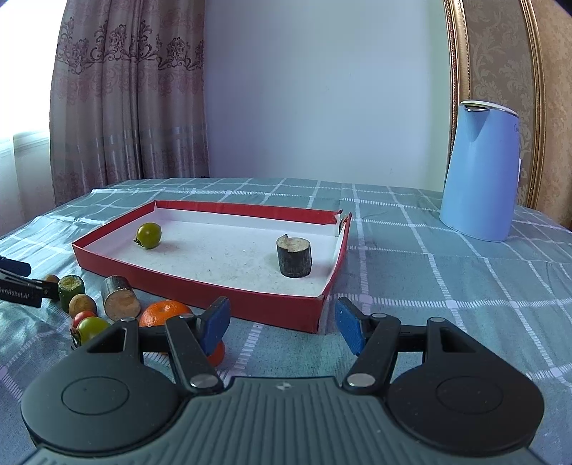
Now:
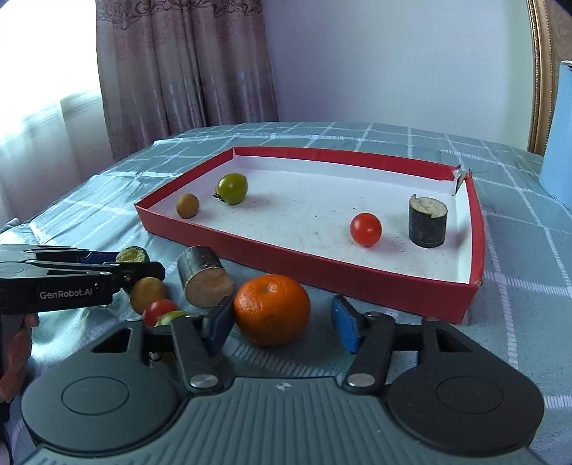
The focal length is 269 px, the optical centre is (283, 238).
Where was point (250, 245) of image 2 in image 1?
[152, 275]
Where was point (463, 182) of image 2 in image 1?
[344, 224]
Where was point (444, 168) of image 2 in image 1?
[328, 214]
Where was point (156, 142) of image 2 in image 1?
[93, 191]
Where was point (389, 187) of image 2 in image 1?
[279, 234]
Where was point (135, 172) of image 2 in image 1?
[73, 218]
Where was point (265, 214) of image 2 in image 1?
[172, 256]
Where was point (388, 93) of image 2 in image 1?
[310, 149]
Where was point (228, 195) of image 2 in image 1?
[145, 240]
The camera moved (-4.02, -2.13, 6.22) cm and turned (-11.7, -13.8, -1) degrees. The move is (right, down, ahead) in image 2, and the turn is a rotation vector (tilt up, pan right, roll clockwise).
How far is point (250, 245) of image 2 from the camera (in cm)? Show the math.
Same point in image 1: (152, 275)
Lens distortion: too large to triangulate
Depth ≈ 18.7 cm
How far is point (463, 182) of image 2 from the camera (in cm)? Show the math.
Same point in image 1: (344, 224)
Lens distortion: too large to triangulate
Depth ≈ 24.7 cm
